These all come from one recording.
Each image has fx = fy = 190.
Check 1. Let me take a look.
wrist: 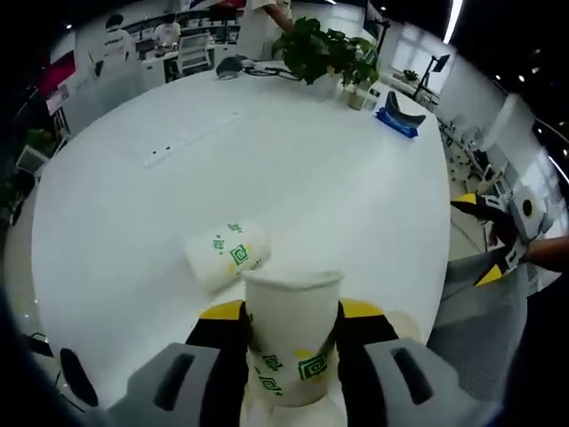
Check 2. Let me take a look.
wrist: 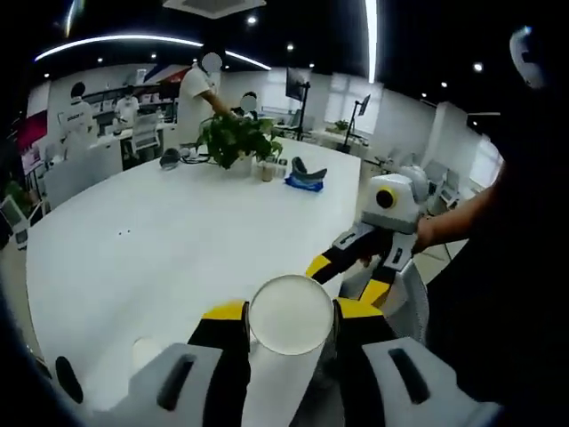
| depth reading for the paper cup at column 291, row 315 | 99 mm. |
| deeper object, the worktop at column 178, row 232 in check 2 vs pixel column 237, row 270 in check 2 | The worktop at column 178, row 232 in check 2. |
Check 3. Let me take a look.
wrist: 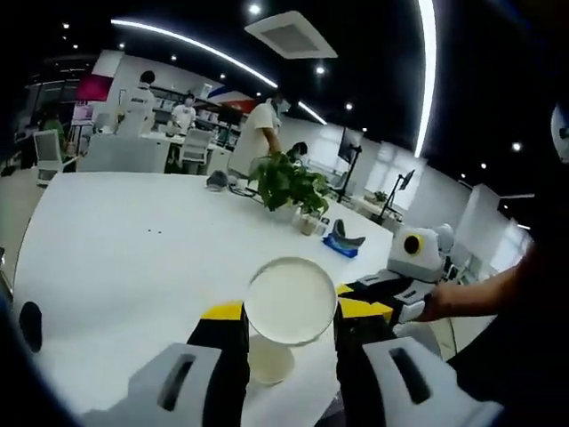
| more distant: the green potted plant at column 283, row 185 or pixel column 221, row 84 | Pixel column 221, row 84. |
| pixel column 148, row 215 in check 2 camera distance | 499 mm. |
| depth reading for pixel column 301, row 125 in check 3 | 6085 mm. |
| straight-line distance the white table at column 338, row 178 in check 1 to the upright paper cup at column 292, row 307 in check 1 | 299 mm. |
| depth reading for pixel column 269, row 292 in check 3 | 100 mm. |
